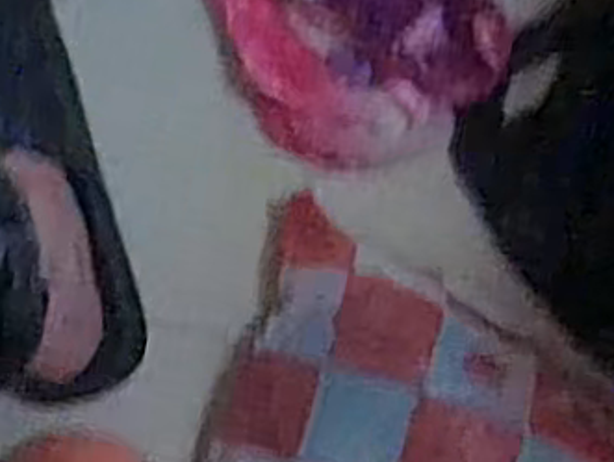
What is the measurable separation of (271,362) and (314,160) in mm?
111

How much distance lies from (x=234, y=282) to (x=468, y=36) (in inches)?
7.04

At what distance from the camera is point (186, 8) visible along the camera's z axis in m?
0.645

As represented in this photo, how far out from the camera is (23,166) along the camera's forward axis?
57.1 centimetres

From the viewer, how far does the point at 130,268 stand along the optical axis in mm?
661

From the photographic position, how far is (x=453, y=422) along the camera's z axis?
56.0cm

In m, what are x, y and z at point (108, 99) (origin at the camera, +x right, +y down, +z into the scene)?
(-0.103, -0.069, 0.650)

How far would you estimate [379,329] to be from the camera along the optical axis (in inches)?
23.07

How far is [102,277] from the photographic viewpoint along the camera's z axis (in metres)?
0.615

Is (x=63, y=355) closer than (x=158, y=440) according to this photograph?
Yes

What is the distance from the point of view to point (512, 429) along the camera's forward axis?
0.562 m

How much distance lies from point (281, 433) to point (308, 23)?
0.663 ft

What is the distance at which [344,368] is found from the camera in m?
0.588

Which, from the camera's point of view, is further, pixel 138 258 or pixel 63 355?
pixel 138 258

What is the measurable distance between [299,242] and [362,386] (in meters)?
0.082

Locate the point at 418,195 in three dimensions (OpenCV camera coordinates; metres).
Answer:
(0.056, -0.018, 0.632)

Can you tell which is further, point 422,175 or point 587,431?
point 422,175

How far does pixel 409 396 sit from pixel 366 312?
0.150 ft

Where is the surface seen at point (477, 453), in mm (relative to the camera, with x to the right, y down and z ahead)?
(75, 98, 555)

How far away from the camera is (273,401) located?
1.977 feet

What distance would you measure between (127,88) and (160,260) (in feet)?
0.306
